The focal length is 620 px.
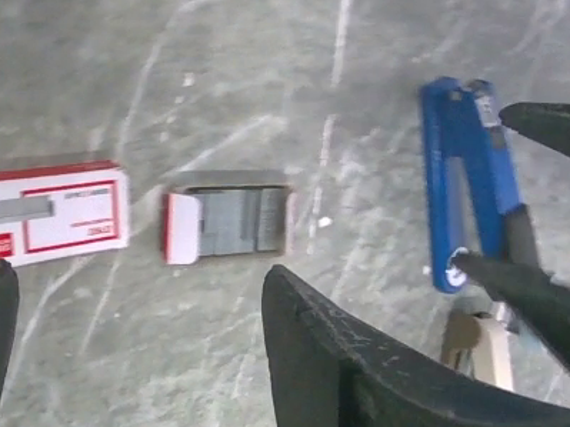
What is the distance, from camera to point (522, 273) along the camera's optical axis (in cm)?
24.2

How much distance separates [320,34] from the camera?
1.161ft

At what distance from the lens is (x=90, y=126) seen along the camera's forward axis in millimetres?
269

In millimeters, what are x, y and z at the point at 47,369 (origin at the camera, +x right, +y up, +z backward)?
(-111, -73, -275)

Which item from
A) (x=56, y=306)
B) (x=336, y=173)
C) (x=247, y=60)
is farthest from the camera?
(x=336, y=173)

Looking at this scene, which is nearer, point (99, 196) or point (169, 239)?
point (99, 196)

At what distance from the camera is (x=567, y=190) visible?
575 mm

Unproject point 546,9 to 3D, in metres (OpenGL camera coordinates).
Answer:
(0.191, 0.154, -0.502)

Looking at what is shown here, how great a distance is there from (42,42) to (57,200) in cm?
6.8

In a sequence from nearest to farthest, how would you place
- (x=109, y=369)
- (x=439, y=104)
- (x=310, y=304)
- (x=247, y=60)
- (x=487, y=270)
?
1. (x=310, y=304)
2. (x=487, y=270)
3. (x=109, y=369)
4. (x=247, y=60)
5. (x=439, y=104)

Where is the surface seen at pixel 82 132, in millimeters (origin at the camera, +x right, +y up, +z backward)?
(-91, 37, -266)

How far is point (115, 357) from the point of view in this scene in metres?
0.299

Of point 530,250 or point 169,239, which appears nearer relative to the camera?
point 169,239

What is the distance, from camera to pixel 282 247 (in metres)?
0.362

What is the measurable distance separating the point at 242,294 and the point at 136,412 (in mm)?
85

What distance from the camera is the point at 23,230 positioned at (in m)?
0.240

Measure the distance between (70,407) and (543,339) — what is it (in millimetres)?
207

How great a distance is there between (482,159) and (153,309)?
22.7cm

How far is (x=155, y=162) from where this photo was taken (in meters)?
0.295

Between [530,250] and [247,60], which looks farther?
[530,250]

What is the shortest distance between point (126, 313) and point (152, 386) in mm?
46

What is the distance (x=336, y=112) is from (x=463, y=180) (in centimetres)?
11.7

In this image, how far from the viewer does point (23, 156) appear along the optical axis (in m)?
0.249
